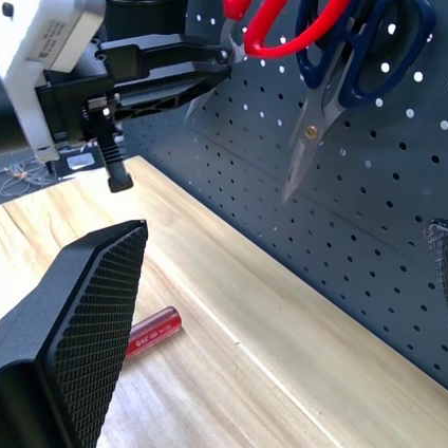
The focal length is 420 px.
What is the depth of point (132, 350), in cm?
34.8
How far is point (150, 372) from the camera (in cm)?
33.9
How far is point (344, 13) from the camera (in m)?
0.24
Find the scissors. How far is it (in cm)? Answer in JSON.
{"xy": [351, 38], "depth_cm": 24.8}
